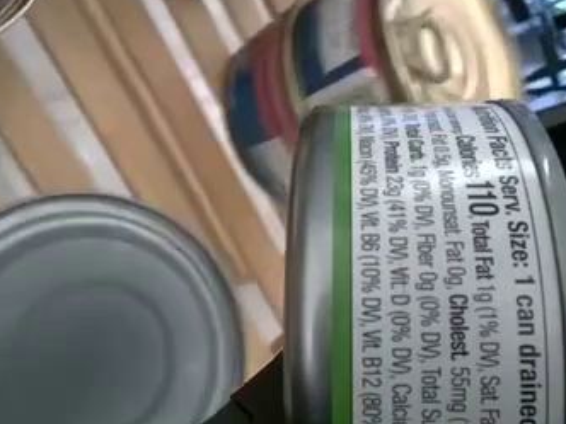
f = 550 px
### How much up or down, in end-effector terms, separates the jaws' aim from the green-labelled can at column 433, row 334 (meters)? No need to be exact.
That's 0.03m up, gripper frame.

